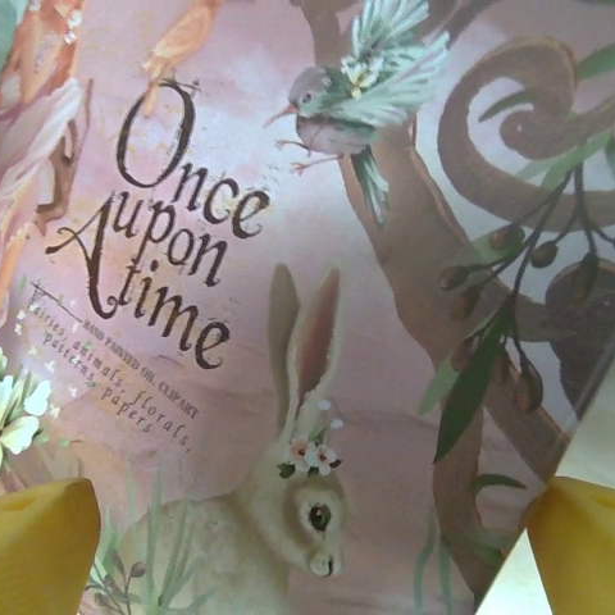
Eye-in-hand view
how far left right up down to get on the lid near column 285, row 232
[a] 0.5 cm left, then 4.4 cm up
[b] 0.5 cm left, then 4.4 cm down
[a]
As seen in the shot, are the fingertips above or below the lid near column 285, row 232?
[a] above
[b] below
[b]
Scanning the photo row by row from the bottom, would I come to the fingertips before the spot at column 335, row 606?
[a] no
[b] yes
[a]
